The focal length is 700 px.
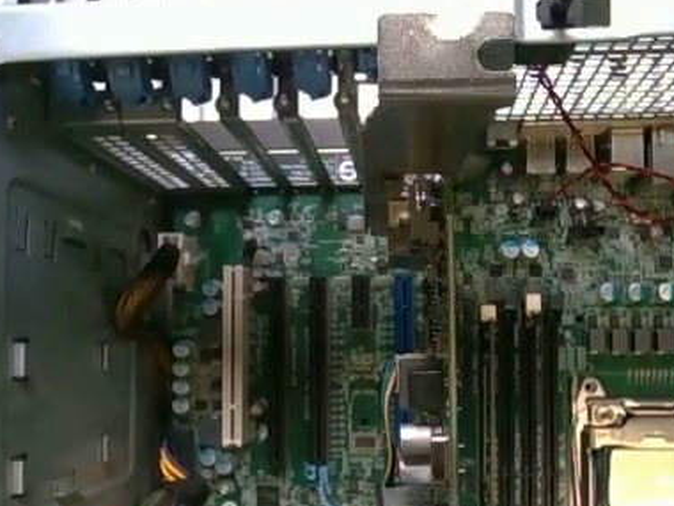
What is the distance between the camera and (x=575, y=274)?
331 mm

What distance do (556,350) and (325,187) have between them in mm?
135

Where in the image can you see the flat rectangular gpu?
(421, 425)

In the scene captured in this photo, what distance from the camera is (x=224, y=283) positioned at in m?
0.336

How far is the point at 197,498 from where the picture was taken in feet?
0.912

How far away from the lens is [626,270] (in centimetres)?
32.9

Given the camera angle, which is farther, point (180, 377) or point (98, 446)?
point (180, 377)

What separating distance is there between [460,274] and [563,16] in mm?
162

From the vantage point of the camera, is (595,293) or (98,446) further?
(595,293)

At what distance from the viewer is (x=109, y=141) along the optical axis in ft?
0.879

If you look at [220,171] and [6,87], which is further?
[220,171]

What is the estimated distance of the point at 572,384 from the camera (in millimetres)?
323

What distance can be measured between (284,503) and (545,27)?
0.794ft

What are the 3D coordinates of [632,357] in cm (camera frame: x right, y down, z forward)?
(14.0, 4.9, 32.2)

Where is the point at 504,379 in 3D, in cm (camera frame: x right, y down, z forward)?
(7.9, 6.0, 32.4)

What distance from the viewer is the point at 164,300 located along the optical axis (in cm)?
34.7

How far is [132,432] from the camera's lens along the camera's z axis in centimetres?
31.5

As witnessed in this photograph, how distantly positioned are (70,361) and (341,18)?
0.160 metres
